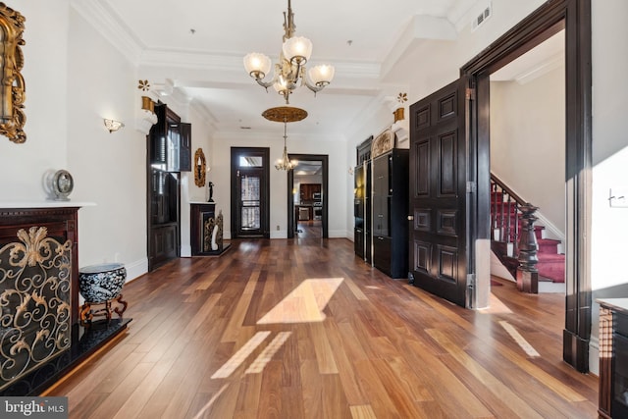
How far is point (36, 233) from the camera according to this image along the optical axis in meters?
1.67

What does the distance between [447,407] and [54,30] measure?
359cm

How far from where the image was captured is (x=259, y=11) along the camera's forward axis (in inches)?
122

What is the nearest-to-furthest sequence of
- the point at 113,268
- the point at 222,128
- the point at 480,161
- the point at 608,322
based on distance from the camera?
1. the point at 608,322
2. the point at 113,268
3. the point at 480,161
4. the point at 222,128

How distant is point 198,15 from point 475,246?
12.8 feet

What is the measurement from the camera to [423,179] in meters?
3.38

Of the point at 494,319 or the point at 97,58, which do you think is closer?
the point at 494,319

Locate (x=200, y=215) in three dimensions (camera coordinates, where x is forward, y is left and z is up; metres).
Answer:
(5.82, 2.36, -0.12)

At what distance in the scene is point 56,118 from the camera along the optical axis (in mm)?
2104

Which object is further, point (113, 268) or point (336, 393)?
point (113, 268)

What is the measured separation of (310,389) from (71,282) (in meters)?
1.80

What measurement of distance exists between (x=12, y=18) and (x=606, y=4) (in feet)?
11.7

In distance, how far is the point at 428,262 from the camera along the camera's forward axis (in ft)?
10.8

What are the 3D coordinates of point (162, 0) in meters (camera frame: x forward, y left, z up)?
(2.96, 1.61, 2.22)

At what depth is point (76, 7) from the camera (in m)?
2.86

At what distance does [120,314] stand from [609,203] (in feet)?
11.8

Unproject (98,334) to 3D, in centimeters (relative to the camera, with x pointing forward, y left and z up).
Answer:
(210, 162, -94)

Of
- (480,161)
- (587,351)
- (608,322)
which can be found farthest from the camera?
(480,161)

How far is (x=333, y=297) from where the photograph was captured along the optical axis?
10.3ft

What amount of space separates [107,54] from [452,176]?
423 cm

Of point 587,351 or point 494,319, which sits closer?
point 587,351

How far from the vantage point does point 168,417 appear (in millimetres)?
1357

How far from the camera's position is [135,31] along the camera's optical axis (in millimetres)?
3539
